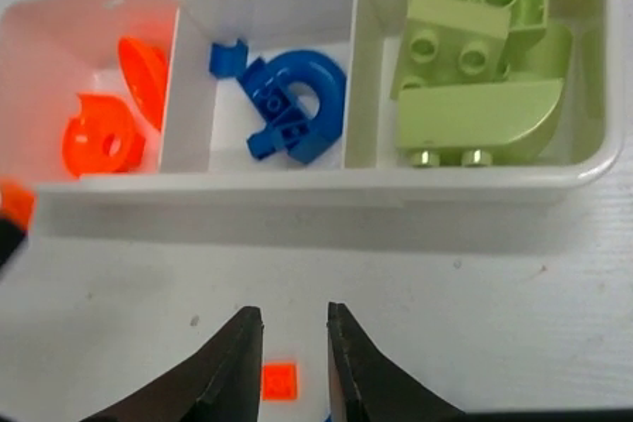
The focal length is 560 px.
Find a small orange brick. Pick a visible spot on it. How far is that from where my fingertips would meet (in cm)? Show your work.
Where the fingertips would meet: pixel (294, 317), depth ≈ 14.9 cm
Small orange brick: pixel (280, 376), depth ≈ 25.0 cm
Forward = object depth - fingertip depth = 25.0 - 14.9 = 10.1 cm
Right of the fingertips ≈ -1.0 cm
Down from the fingertips ≈ 3.9 cm
Distance = √(forward² + right² + down²) = √(10.1² + (-1.0)² + 3.9²) = 10.9 cm
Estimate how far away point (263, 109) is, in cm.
24.9
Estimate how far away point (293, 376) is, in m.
0.25
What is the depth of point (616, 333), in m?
0.20
